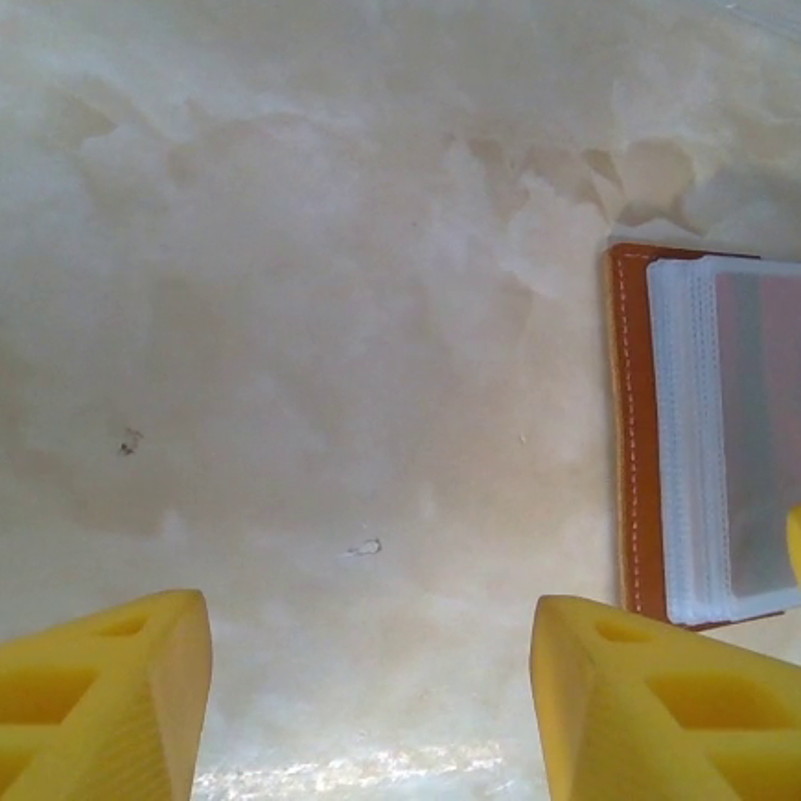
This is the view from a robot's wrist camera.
what depth is the red card at (777,415) at
Roughly is fine. Answer in a sentence.
From where the picture was taken, the red card at (777,415) is about 8 inches away.

Left or right: which way must the jaws travel to line up with the card holder at (636,452)? Answer in a sentence.
To line up with the card holder at (636,452), the gripper must shift right.

Looking down the gripper's axis, how far ahead of the tips is the card holder at (636,452)? Roughly is fine. Answer in a sentence.
The approach depth from the fingertips to the card holder at (636,452) is about 4 inches.

From the wrist camera view, is the red card at (777,415) on the gripper's left side?
Nope

